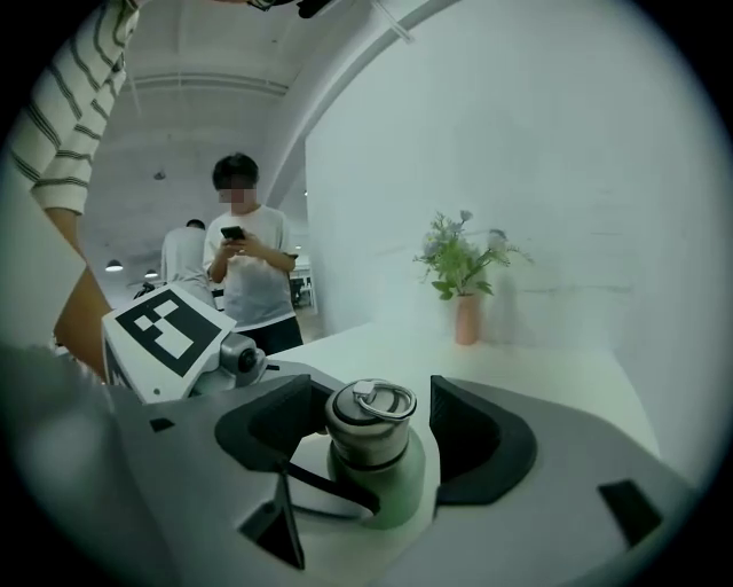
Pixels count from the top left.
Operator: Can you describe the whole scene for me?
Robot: A gripper with dark jaws is positioned around a green bottle with a metal cap on a white table. Behind it, flowers stand in an orange-pink vase by a pale wall. To the left, people are in a large white room, including one in a white T-shirt looking down at a phone, and a striped sleeve and arm are visible close by.
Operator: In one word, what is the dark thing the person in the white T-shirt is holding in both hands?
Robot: Phone
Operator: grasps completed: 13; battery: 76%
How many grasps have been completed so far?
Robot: 13 grasps
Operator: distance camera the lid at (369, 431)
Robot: Approx. 7.0 centimeters.
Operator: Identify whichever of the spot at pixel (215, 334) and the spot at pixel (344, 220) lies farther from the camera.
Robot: The spot at pixel (344, 220).
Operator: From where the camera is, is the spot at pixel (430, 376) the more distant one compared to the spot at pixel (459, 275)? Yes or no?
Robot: No.
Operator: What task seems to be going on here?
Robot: The gripper seems to be reaching for or grasping a green bottle on the table.
